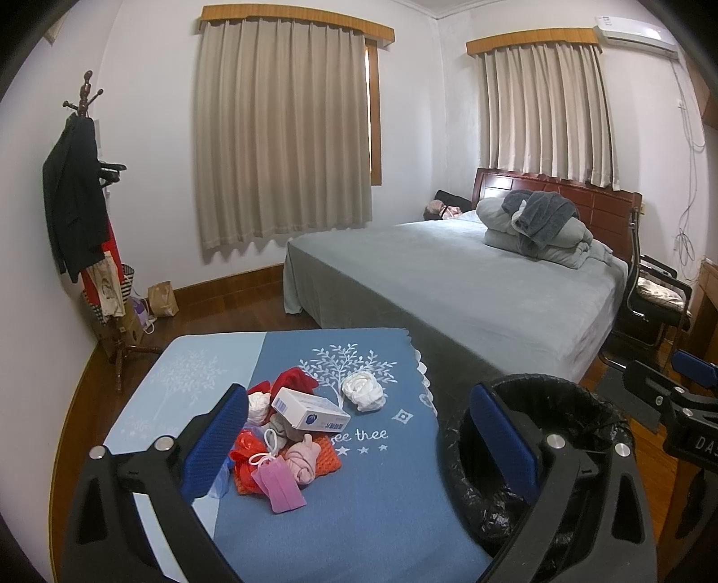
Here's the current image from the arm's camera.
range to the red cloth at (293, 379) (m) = 0.380
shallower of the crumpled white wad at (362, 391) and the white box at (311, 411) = white box
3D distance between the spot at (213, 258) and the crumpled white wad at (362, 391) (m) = 2.035
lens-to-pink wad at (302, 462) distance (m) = 0.278
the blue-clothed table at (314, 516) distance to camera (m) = 0.251
